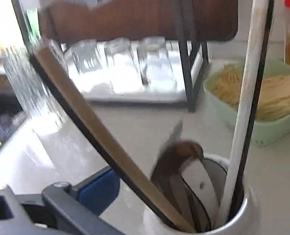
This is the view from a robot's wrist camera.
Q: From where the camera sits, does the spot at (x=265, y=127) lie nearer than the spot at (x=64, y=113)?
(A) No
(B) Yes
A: B
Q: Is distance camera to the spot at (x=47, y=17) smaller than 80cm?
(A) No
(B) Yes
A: B
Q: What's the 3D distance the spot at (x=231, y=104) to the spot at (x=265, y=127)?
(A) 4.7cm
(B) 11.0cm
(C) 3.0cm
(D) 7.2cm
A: D
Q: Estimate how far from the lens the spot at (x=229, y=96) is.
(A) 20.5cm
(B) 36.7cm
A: B
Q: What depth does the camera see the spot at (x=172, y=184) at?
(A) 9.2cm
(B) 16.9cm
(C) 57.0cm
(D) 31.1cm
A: B
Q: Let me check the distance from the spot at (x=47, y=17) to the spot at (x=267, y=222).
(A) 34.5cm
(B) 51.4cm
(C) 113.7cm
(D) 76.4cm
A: B
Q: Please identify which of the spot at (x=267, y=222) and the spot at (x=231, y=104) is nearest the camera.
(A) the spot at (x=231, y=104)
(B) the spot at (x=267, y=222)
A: B
